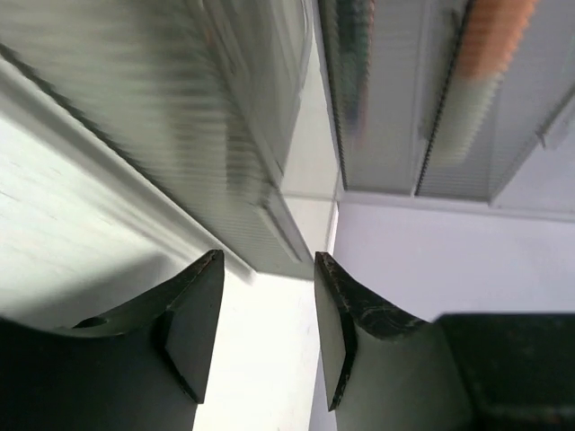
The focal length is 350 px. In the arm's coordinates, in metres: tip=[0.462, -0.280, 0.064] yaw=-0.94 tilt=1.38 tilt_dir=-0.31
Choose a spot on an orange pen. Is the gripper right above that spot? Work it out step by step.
Orange pen: at (490, 36)
Going straight down, the gripper lands at: (172, 249)
Gap right in the image ≈ 0.020 m
Gap up in the image ≈ 0.087 m
Image right, in the arm's axes = (cos(yaw), sin(yaw)) = (cos(-0.94), sin(-0.94)) = (0.590, -0.808)
Image up, in the arm's axes = (-sin(yaw), cos(yaw)) = (0.808, 0.590)
Move = gap right * image right + gap up * image up = 0.020 * (0.590, -0.808) + 0.087 * (0.808, 0.590) = (0.082, 0.035) m
New position = tip + move = (0.462, -0.280) + (0.082, 0.035) = (0.544, -0.245) m
Distance to move = sqrt(0.082^2 + 0.035^2) = 0.089 m
Lined up (within 0.02 m)? 0.089 >= 0.02, so no
